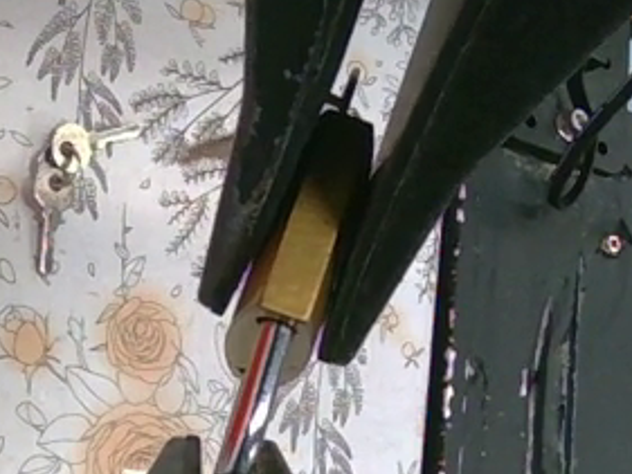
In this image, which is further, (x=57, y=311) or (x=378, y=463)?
(x=378, y=463)

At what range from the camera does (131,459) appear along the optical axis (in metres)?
0.30

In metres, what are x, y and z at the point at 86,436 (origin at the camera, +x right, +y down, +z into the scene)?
(-0.072, 0.063, 0.294)

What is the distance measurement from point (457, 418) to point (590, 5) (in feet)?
0.93

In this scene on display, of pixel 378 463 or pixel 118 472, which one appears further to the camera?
pixel 378 463

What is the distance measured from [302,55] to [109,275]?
0.21m

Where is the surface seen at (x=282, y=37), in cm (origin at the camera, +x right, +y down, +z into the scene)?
(-0.4, -2.2, 11.0)

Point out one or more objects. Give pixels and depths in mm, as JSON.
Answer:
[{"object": "thin silver shackle", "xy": [253, 409], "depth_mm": 123}, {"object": "padlock", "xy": [304, 243], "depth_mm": 126}]

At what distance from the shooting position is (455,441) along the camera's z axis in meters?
0.36

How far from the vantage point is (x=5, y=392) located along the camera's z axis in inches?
11.21

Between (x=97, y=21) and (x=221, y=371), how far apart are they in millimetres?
126

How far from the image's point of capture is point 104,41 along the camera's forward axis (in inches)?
12.99

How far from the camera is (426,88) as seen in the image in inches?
4.42

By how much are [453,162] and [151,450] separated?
0.702 ft

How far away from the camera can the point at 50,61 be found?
1.043 feet

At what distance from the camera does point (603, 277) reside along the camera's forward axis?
418 millimetres

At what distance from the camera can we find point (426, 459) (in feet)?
1.17
